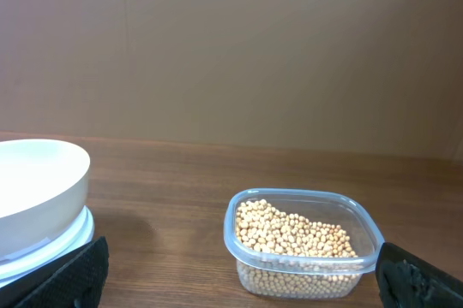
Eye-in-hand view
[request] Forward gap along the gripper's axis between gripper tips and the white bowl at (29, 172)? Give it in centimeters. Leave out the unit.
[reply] 23
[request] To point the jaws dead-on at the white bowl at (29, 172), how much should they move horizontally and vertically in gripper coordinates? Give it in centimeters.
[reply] left 27, down 9
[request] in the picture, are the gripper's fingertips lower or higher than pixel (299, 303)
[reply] higher
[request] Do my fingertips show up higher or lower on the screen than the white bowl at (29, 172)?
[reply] lower
